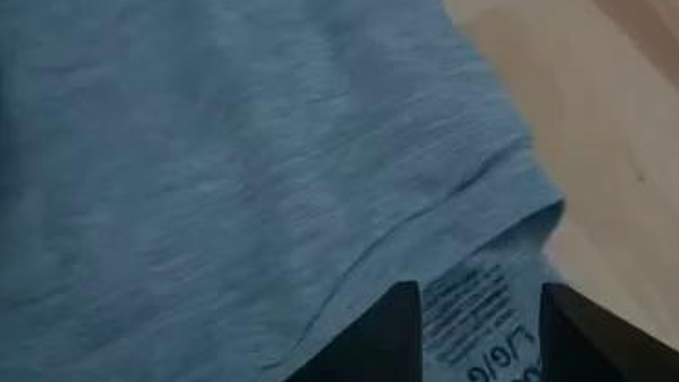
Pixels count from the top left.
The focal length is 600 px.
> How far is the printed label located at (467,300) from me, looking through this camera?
Around 17.8cm
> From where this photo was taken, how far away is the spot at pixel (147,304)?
Around 17.4cm
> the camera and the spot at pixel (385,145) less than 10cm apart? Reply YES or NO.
NO
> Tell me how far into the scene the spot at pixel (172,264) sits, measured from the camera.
Around 17.8cm
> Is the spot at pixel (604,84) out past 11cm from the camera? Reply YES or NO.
YES
